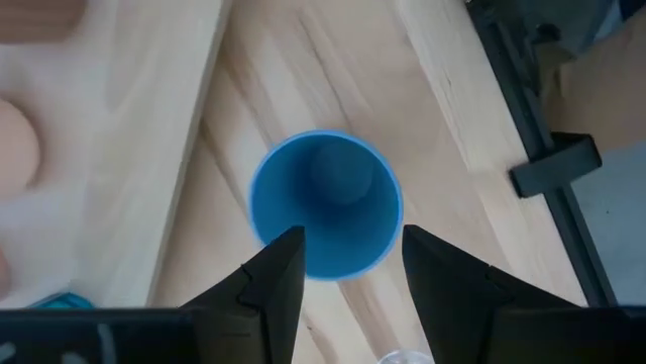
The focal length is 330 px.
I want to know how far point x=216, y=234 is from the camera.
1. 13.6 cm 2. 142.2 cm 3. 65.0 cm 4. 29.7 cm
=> 4. 29.7 cm
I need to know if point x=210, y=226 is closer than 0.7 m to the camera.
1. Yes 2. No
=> 1. Yes
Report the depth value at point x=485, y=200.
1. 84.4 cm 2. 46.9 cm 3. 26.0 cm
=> 3. 26.0 cm
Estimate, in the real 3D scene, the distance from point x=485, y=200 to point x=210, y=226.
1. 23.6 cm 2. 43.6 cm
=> 1. 23.6 cm
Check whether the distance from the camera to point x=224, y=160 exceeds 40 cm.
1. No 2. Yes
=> 1. No
